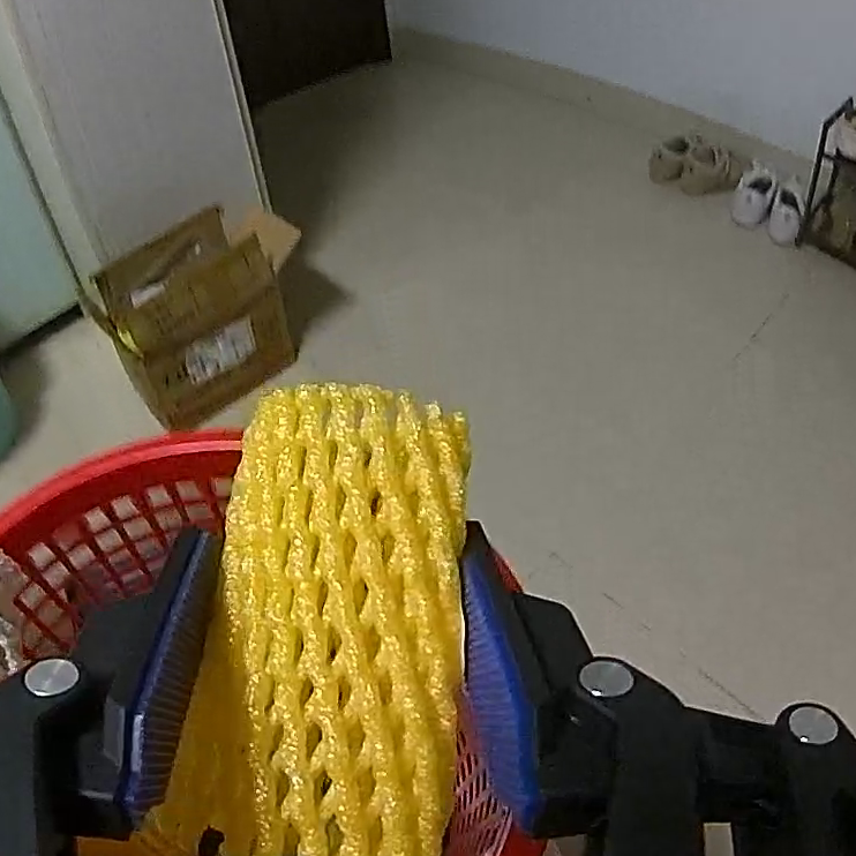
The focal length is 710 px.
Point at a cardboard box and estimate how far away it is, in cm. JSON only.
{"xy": [193, 309], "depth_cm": 104.9}
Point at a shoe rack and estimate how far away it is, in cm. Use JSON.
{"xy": [833, 169], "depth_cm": 113.7}
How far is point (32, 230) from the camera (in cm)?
125.4
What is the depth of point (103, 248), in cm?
108.0
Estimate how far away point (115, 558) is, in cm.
24.9
